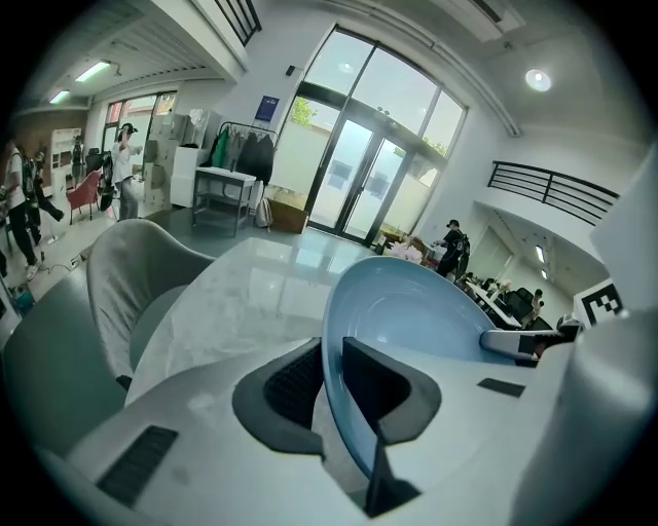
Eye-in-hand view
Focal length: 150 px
pixel 416,176 behind the plate at 412,308 (depth) - 2.69 m.
greater camera distance (pixel 448,150, pixel 197,337) - Pixel 448,150.
pixel 242,251 z distance from camera - 0.43 m.
pixel 196,275 depth - 0.44 m.
distance pixel 196,275 to the plate at 412,308 - 0.62 m.
pixel 317,158 distance from viewpoint - 2.51 m.
range to pixel 291,190 - 2.71 m.
